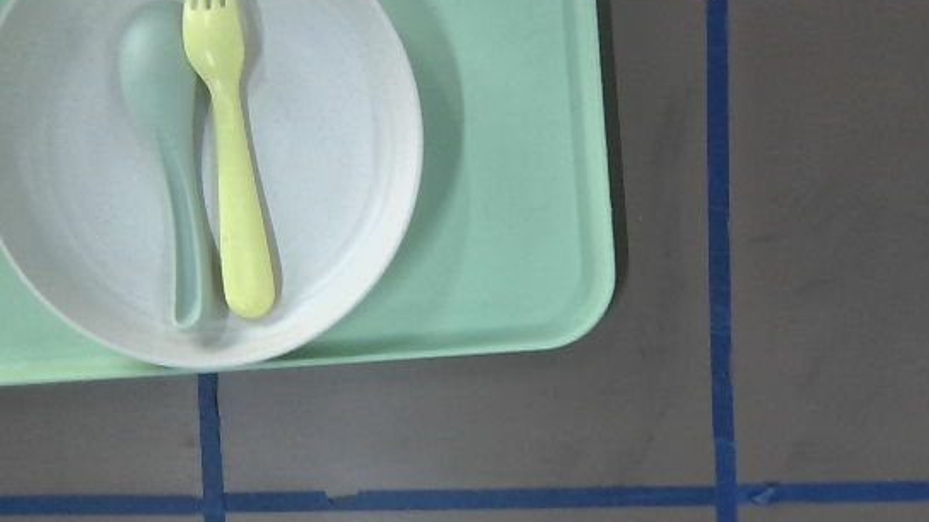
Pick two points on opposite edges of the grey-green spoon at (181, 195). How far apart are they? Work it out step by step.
Physical span ≈ 14.1 cm
Endpoints: (143, 5), (205, 314)
Span in the image = √((205 − 143)² + (314 − 5)²) = 315 px
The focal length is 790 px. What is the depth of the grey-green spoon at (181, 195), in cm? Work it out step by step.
Depth = focal length × physical span / span in the image = 790 × 14.1 / 315 = 35.4 cm
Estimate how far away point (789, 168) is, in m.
0.365
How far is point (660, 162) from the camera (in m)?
0.366
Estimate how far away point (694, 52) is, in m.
0.362
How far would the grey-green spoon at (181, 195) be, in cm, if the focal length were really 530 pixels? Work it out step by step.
Depth = focal length × physical span / span in the image = 530 × 14.1 / 315 = 23.7 cm
